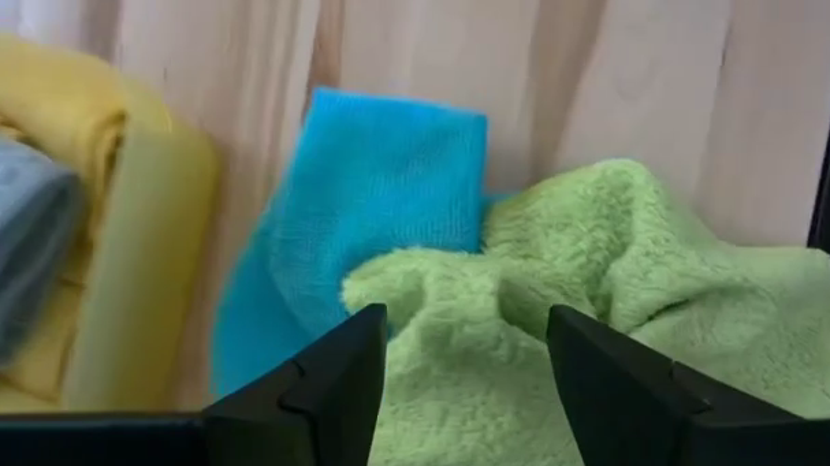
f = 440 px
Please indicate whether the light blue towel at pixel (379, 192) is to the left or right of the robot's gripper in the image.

left

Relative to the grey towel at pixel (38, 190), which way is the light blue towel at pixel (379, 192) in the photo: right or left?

right

